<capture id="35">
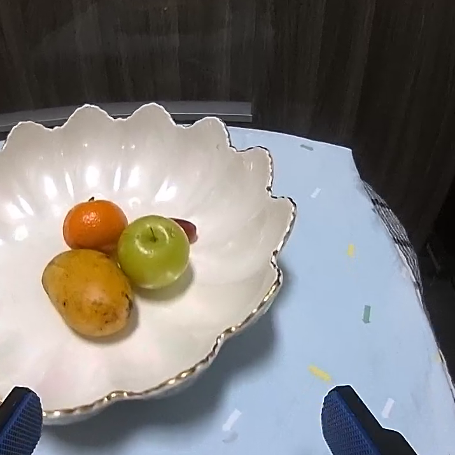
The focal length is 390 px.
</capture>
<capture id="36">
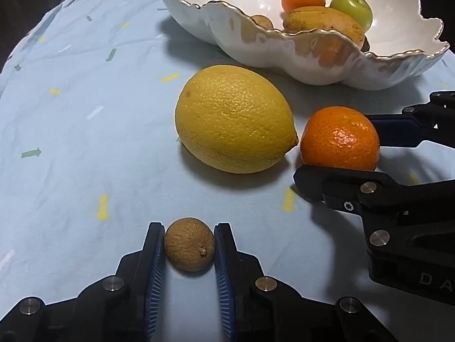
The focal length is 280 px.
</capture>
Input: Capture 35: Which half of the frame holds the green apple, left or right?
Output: left
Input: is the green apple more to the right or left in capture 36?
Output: right
